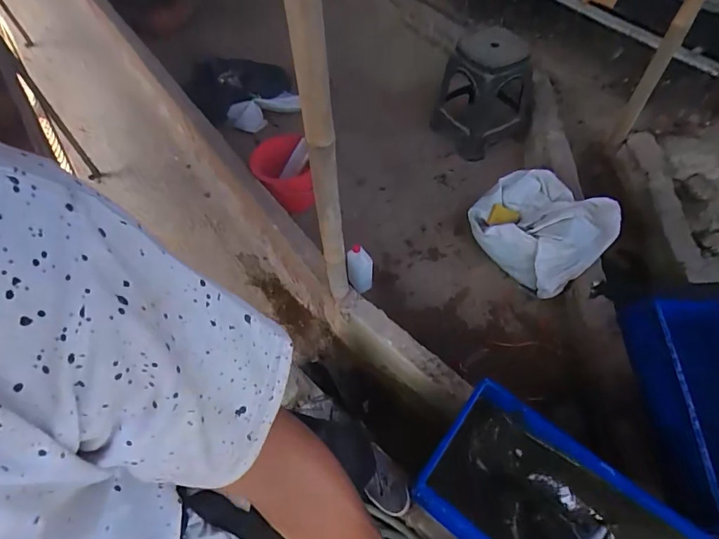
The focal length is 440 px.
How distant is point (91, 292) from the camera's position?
0.15 m

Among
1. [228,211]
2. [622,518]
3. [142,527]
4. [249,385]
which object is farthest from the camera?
[228,211]

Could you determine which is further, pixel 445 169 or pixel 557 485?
pixel 445 169

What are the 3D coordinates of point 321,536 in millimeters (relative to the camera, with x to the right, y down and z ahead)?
(-30, 215, 351)

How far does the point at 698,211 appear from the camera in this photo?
6.363 feet

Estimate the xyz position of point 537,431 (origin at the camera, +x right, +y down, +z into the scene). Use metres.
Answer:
(0.465, 0.424, 1.141)

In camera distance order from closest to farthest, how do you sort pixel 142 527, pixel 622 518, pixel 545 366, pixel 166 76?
1. pixel 142 527
2. pixel 622 518
3. pixel 545 366
4. pixel 166 76

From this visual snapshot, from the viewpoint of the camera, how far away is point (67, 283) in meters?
0.14

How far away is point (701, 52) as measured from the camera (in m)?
2.07

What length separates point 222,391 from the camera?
0.24 meters

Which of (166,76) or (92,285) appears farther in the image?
(166,76)

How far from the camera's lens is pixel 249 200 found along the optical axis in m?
1.85

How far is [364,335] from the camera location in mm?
1485

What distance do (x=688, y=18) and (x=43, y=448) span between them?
225.2 centimetres

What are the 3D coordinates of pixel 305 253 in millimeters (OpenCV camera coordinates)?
(-200, -62, 1629)

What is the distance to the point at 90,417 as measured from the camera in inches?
6.56

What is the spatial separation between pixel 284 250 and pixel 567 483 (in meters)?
1.19

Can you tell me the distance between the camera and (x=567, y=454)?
111.1 centimetres

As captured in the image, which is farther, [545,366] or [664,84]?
[664,84]

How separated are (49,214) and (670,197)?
93.80 inches

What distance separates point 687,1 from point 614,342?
1.28 metres

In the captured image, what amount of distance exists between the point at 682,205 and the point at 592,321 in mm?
958

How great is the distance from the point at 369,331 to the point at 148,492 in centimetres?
117.0
